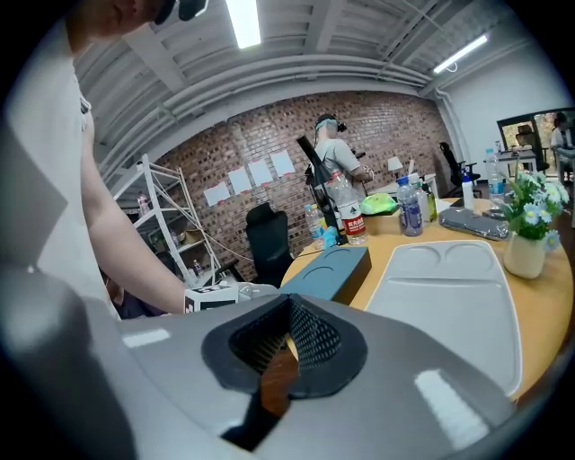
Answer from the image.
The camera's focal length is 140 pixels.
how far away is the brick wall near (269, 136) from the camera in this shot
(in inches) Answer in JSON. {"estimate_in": 57.8}
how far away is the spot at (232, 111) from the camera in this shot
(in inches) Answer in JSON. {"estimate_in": 53.3}
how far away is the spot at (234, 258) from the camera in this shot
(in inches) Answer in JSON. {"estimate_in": 65.1}
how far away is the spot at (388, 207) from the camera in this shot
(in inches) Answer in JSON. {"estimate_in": 19.1}
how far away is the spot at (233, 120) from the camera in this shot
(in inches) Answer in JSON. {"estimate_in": 54.5}
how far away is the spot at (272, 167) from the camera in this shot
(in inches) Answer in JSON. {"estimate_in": 60.4}
